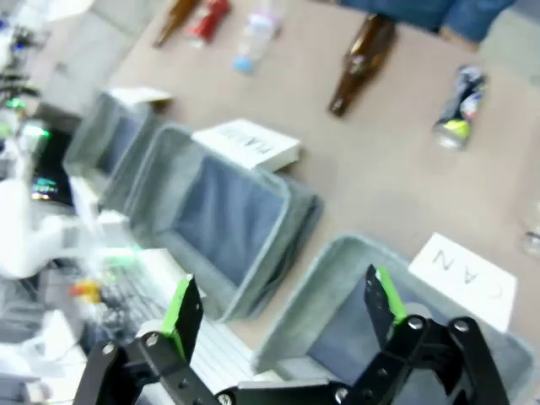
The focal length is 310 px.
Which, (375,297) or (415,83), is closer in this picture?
(375,297)

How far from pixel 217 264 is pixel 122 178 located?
244mm

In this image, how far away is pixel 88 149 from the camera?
0.710 metres

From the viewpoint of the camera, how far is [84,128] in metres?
0.676

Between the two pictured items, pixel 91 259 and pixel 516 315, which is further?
pixel 91 259

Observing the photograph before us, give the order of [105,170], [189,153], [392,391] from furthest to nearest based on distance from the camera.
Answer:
[105,170], [189,153], [392,391]

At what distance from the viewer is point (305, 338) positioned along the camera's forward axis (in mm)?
403

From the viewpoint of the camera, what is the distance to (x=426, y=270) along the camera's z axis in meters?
0.283

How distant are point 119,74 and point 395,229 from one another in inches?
33.64

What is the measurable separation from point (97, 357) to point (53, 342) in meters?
1.082

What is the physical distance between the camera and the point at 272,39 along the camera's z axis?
1.777 ft

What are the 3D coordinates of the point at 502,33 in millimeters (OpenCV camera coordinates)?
(1052, -792, 941)

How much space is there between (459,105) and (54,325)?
1.240 metres

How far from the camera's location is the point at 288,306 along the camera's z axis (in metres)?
0.339

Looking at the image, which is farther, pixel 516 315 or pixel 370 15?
pixel 370 15

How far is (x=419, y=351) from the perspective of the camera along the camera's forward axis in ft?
0.292

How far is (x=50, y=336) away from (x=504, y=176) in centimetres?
129.3

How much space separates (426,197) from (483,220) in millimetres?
85

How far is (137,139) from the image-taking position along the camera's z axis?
52.9 centimetres

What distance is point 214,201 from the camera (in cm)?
53.8

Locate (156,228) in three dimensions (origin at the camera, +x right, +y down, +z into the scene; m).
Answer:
(-0.217, 0.038, 0.561)

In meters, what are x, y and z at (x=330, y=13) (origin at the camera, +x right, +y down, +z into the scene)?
(0.113, -0.366, 0.494)

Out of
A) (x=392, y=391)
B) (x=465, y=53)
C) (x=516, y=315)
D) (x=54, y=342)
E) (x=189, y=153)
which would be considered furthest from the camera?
(x=54, y=342)
